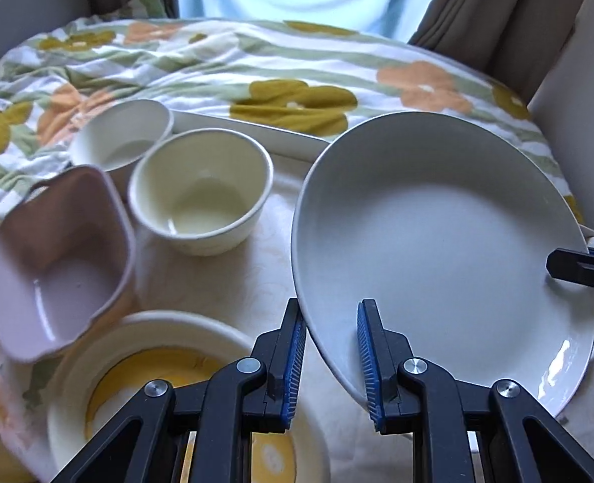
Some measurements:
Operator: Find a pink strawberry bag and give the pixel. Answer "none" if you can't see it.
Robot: none
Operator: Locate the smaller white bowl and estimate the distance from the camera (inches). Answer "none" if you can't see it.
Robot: (119, 138), 12.9 inches
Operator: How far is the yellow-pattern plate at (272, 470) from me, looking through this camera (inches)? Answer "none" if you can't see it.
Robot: About 6.9 inches
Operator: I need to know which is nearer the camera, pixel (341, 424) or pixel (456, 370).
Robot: Pixel (456, 370)
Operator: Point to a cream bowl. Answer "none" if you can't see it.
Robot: (199, 199)
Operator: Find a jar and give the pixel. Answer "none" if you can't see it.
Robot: none
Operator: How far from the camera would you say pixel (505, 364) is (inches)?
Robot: About 4.6 inches
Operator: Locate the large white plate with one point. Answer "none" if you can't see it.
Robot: (438, 249)
